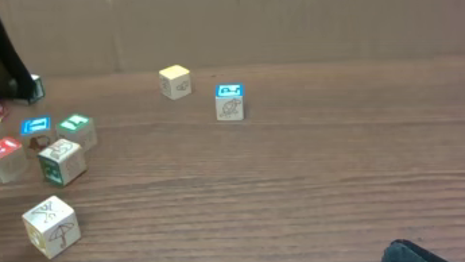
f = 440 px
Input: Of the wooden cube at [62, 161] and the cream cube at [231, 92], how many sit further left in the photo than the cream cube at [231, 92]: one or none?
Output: One.
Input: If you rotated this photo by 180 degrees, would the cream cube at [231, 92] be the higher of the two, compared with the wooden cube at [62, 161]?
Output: No.
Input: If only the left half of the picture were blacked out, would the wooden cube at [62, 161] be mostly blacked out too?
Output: Yes.
